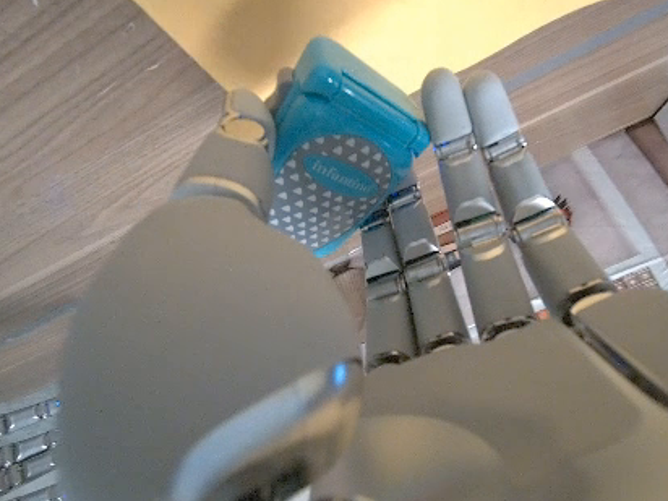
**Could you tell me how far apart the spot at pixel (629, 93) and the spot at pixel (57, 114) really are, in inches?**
23.1 inches.

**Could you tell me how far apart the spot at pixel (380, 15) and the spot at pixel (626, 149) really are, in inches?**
20.7 inches.

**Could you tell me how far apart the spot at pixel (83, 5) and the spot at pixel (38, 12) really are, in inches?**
0.7 inches.

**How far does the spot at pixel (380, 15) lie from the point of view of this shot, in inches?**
9.0 inches.

